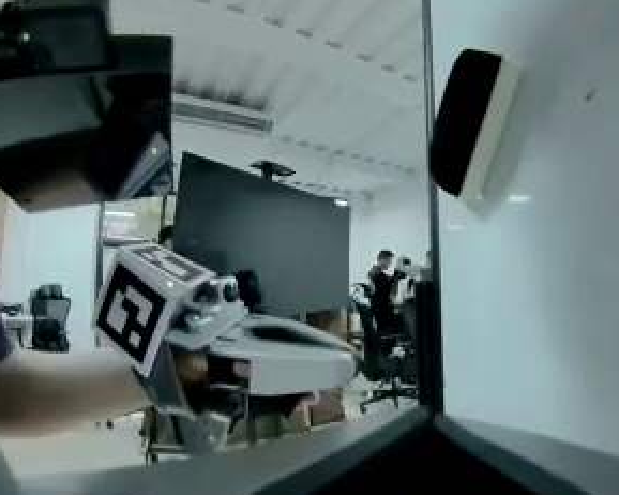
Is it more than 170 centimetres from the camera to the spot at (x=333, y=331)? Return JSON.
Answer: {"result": true}
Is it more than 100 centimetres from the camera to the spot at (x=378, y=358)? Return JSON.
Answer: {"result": true}
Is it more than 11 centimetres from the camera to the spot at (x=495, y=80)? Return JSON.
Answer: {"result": true}
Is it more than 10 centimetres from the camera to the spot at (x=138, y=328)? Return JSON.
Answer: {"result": true}
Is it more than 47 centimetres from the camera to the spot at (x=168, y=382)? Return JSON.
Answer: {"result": false}
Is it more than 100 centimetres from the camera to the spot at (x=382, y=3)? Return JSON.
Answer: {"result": true}
